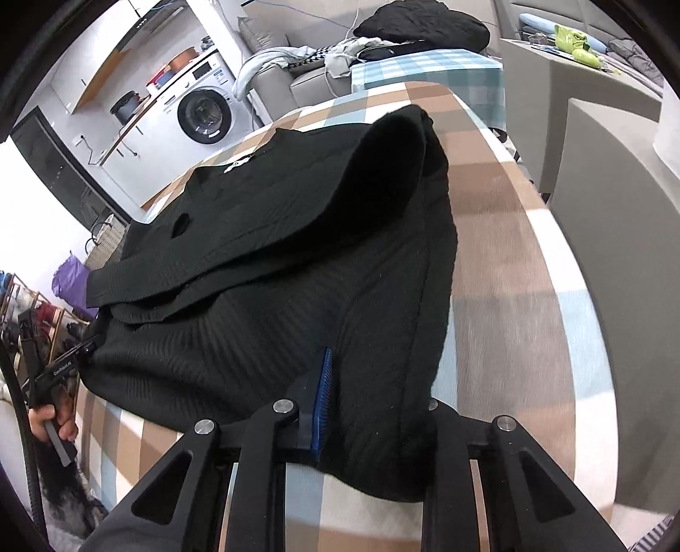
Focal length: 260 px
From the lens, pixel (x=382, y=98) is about 13.7 inches away.
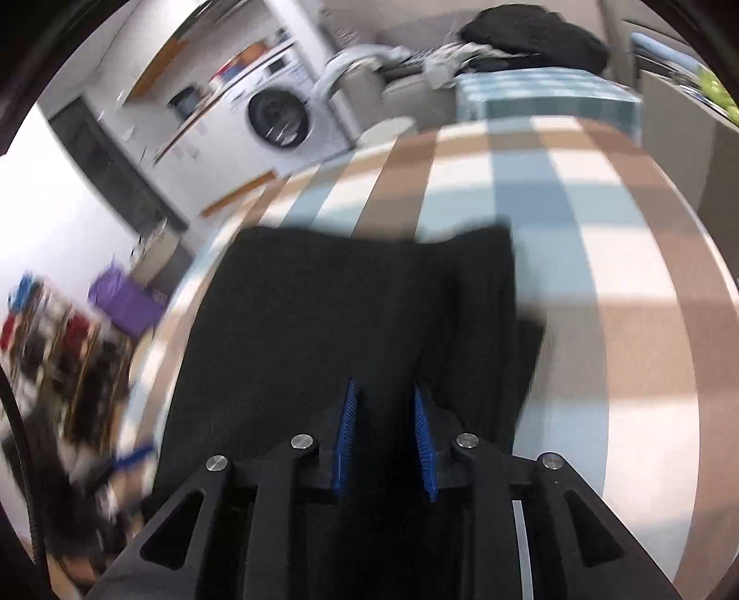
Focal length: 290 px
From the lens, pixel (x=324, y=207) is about 11.8 inches away.
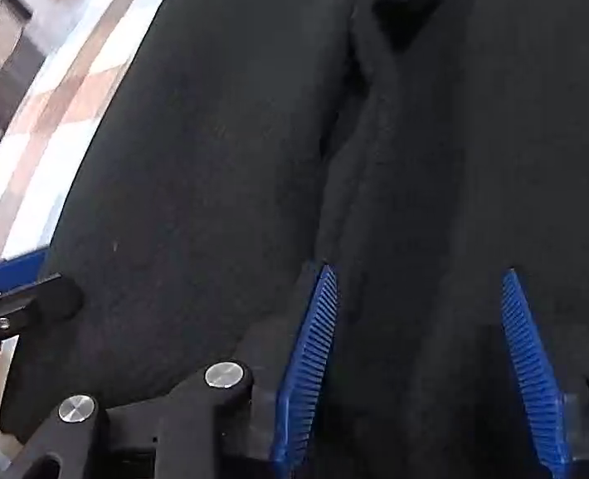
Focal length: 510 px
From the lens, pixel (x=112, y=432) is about 3.1 inches away.
